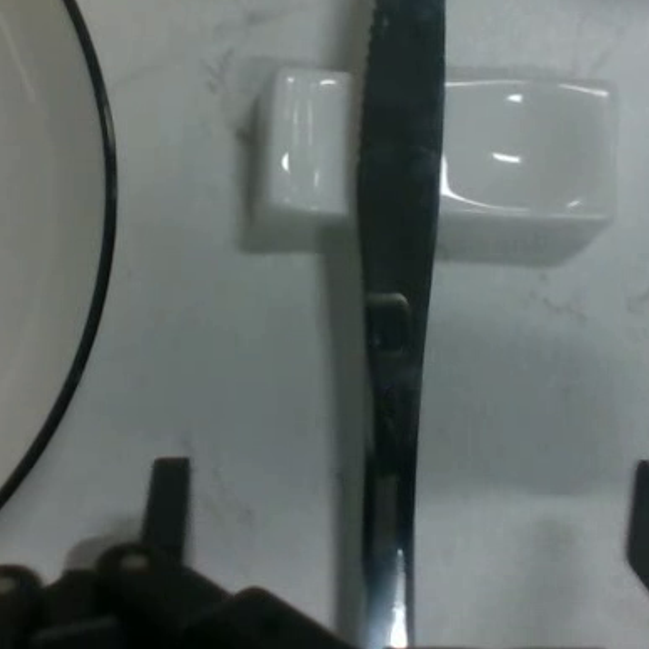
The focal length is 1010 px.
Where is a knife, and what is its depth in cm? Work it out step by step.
Location: (399, 151)
Edges: (362, 275), (431, 279)
Size in pixels = √((431 - 362)² + (279 - 275)²) = 69 px
Physical size ≈ 1.3 cm
Distance from the camera = focal length × physical size / size in pixels = 1010 × 1.3 / 69 = 19.0 cm
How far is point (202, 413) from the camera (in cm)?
20.6
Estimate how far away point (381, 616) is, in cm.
19.8
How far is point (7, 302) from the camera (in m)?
0.204
